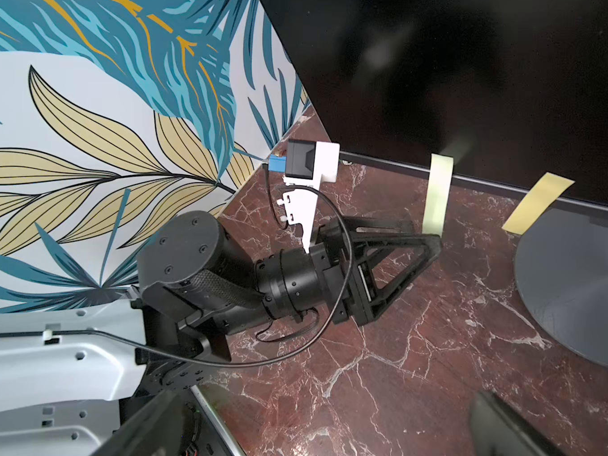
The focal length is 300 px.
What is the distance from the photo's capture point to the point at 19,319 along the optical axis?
8.92 inches

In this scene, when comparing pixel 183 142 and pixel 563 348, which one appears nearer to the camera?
pixel 563 348

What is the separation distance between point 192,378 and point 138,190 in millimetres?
425

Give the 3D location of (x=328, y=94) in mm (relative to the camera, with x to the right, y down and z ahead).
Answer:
(23, -113, 275)

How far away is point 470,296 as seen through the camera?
38.9 cm

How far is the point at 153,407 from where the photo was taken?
0.282 feet

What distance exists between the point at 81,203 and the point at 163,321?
0.389m

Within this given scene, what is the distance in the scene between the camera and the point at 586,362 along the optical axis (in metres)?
0.311

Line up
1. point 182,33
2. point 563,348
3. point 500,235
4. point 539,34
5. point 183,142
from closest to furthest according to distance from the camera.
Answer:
point 539,34 < point 563,348 < point 500,235 < point 182,33 < point 183,142

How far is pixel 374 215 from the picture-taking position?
50.4cm

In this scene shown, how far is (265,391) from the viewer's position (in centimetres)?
44.5

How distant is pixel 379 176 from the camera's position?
0.537m

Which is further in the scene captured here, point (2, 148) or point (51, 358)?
point (2, 148)

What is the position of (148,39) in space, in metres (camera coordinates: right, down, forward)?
(-0.242, -0.278, 0.501)

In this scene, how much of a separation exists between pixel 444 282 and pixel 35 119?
61.4 centimetres

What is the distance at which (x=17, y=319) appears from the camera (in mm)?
226

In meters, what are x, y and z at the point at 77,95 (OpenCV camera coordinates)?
(-0.330, -0.182, 0.472)

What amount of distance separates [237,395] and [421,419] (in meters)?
0.266

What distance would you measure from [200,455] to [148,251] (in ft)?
1.130

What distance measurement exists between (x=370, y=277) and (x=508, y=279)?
26.2 centimetres

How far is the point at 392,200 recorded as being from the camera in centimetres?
50.3

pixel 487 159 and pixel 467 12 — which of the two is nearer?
pixel 467 12

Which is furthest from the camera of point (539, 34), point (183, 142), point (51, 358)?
point (183, 142)
